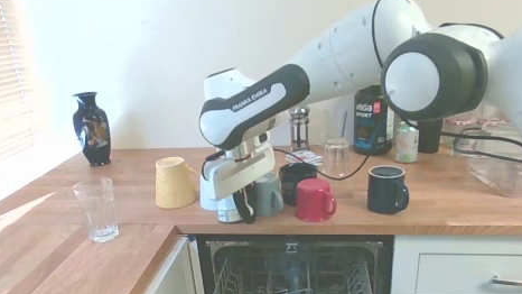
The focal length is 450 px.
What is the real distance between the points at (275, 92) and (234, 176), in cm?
30.0
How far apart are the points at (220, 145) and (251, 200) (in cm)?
24.7
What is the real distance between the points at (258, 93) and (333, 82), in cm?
12.4
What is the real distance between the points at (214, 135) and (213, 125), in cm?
1.9
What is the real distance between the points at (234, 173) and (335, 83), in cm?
35.7
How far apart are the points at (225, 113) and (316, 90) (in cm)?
17.4
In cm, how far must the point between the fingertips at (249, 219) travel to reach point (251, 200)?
5.0
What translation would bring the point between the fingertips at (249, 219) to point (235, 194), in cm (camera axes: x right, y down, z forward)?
-3.1, -5.8, -4.6
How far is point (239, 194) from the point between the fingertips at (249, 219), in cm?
8.2
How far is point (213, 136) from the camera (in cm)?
81.7
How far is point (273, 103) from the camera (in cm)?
72.4
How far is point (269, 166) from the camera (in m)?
1.056
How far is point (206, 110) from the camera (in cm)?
81.3
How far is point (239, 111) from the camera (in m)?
0.769
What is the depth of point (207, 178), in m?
0.942
